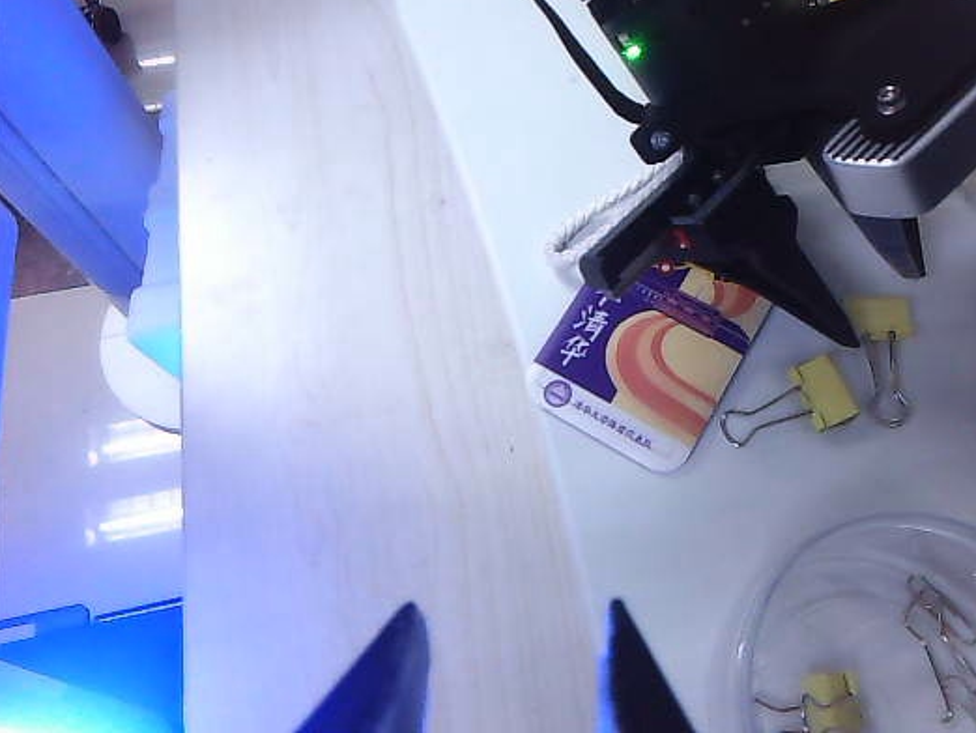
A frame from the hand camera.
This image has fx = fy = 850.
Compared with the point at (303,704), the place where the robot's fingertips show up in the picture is higher.
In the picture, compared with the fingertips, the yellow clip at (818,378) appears higher.
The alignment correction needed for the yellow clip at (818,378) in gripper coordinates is 8.6 centimeters right and 11.7 centimeters down.
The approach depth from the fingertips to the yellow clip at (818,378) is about 19.4 centimeters.
